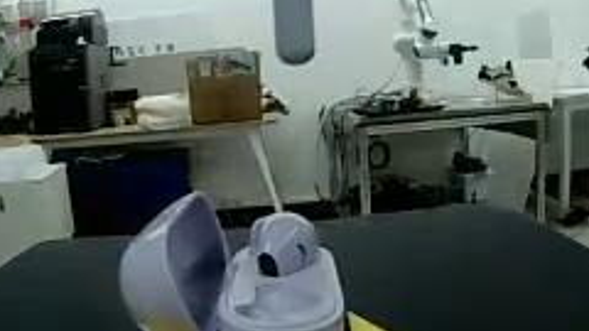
(1) The box near (224, 77) is how far from the camera?
Solution: About 249 centimeters
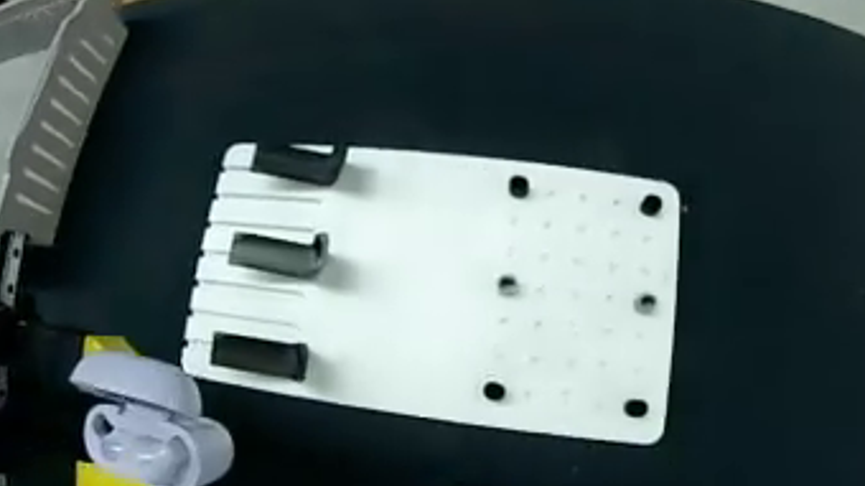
(2) The white board near (413, 321) is how far from the camera?
Solution: About 31 centimeters
